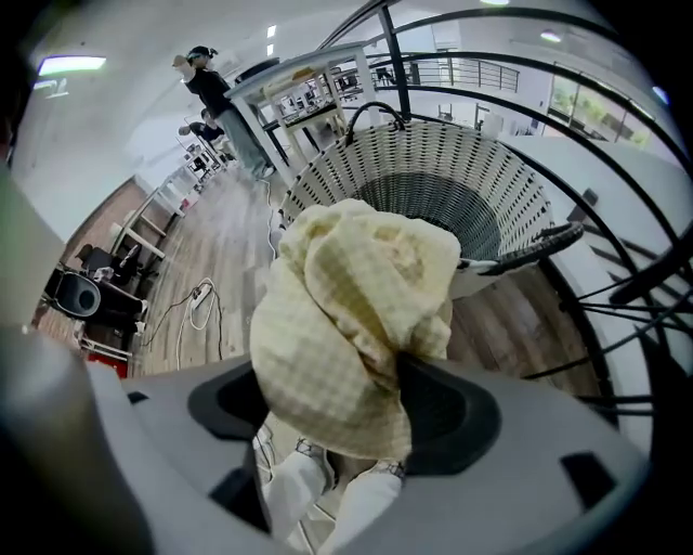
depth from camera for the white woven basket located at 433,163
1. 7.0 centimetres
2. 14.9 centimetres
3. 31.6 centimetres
3.
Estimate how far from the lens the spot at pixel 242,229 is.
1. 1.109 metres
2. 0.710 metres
1.
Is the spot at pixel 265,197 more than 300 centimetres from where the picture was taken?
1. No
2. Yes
1.
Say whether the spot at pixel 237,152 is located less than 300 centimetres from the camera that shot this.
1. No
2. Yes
2.
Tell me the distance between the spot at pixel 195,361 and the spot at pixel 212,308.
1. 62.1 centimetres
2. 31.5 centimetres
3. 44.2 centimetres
2.
